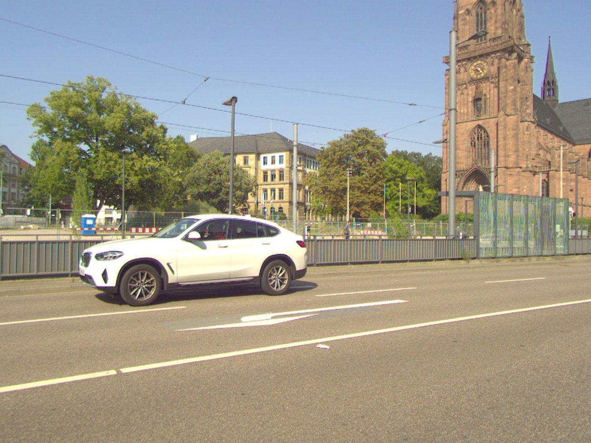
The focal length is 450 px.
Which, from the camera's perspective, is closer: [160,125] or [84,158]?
[84,158]

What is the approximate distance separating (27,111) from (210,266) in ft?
198

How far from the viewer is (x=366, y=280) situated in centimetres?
1176

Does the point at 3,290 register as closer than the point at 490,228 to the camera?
Yes

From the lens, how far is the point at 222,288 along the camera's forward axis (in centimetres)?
962

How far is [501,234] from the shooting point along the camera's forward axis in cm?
2021

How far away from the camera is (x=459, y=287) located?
413 inches

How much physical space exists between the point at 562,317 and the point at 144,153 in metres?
58.9

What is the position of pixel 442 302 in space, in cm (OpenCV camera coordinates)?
(262, 139, 838)

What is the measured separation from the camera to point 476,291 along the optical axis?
9.90m

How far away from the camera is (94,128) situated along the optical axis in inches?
2285

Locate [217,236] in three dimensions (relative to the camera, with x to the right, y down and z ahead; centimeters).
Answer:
(-151, 28, 854)

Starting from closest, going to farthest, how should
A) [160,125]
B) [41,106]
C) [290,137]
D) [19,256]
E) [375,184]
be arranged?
1. [19,256]
2. [290,137]
3. [41,106]
4. [160,125]
5. [375,184]

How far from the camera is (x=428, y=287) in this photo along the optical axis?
34.6 feet

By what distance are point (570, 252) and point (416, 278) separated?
15337 millimetres

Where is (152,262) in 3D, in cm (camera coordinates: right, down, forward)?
(-262, 72, 795)

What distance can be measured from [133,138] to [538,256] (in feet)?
174

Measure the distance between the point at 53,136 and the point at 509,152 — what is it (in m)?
74.3

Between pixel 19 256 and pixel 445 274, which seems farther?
pixel 445 274

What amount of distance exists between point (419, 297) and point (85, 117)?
59039 mm

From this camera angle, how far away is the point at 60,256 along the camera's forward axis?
31.5 feet

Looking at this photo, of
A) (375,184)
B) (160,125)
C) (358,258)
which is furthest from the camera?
(375,184)

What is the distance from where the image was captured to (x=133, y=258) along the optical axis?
756 centimetres
